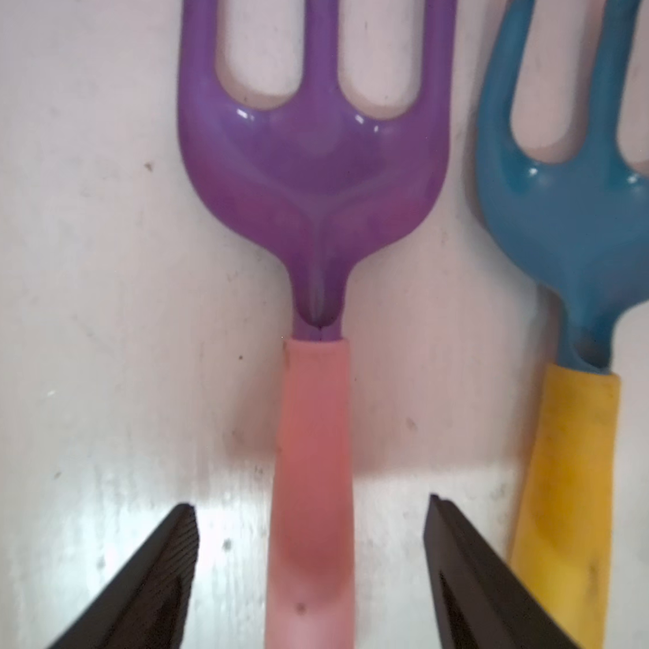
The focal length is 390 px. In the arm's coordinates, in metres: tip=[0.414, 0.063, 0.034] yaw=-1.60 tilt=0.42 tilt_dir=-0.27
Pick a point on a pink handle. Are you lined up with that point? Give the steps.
Pink handle: at (314, 465)
Where the gripper would land: (321, 523)
Gap right in the image ≈ -0.001 m
Gap up in the image ≈ 0.015 m
Image right, in the arm's axes = (cos(yaw), sin(yaw)) = (cos(-1.60), sin(-1.60)) = (-0.029, -1.000)
Image up, in the arm's axes = (-sin(yaw), cos(yaw)) = (1.000, -0.029)
Move = gap right × image right + gap up × image up = -0.001 × (-0.029, -1.000) + 0.015 × (1.000, -0.029) = (0.015, 0.001) m
Target = tip + move = (0.414, 0.063) + (0.015, 0.001) = (0.429, 0.064) m
Distance to move = √(0.015² + 0.001²) = 0.015 m
Lined up (within 0.02 m)? 0.015 < 0.02, so yes
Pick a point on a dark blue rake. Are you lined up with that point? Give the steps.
Dark blue rake: at (585, 214)
Where the gripper would land: (321, 523)
Gap right in the image ≈ 0.078 m
Gap up in the image ≈ 0.073 m
Image right, in the arm's axes = (cos(yaw), sin(yaw)) = (cos(-1.60), sin(-1.60)) = (-0.029, -1.000)
Image up, in the arm's axes = (-sin(yaw), cos(yaw)) = (1.000, -0.029)
Move = gap right × image right + gap up × image up = 0.078 × (-0.029, -1.000) + 0.073 × (1.000, -0.029) = (0.071, -0.080) m
Target = tip + move = (0.414, 0.063) + (0.071, -0.080) = (0.485, -0.017) m
Distance to move = √(0.071² + (-0.080)²) = 0.107 m
Lined up (within 0.02 m)? 0.107 ≥ 0.02, so no
